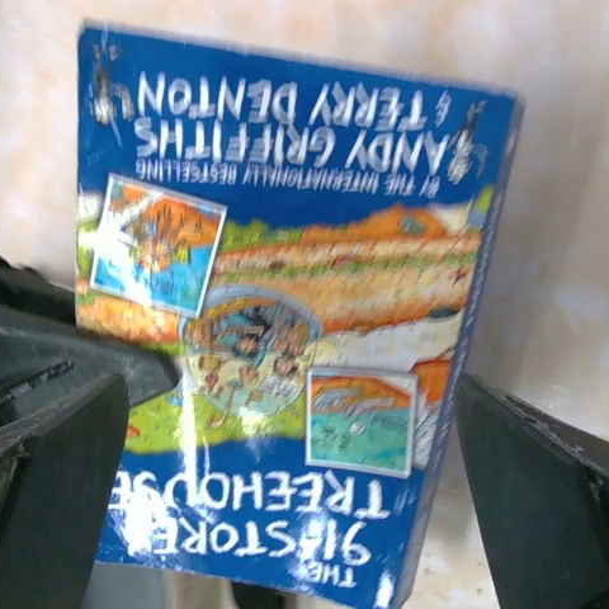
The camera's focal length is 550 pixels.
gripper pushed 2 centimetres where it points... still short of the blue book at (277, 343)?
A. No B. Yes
B
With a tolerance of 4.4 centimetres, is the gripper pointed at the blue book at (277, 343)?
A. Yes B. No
A
